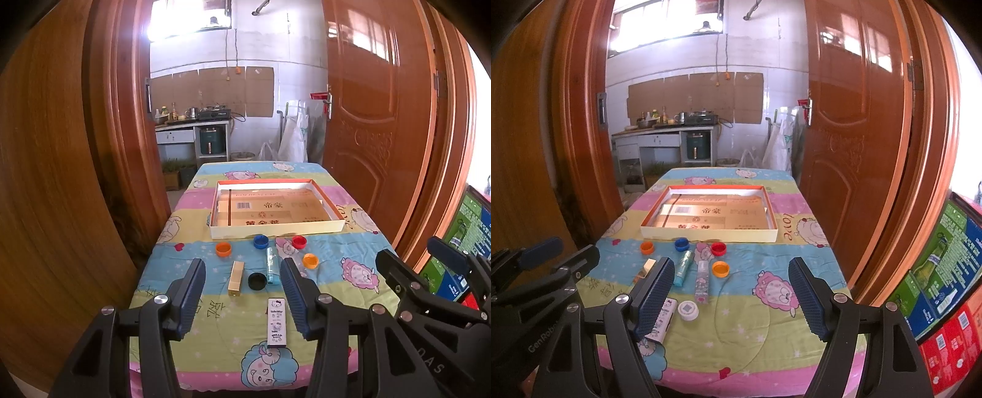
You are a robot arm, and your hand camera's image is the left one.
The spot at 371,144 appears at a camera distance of 68.7 centimetres.
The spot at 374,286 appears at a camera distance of 26.4 centimetres.
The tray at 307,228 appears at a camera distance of 38.8 centimetres.
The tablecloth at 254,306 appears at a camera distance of 26.0 centimetres.
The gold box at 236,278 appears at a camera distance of 28.8 centimetres.
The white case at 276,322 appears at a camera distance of 22.7 centimetres.
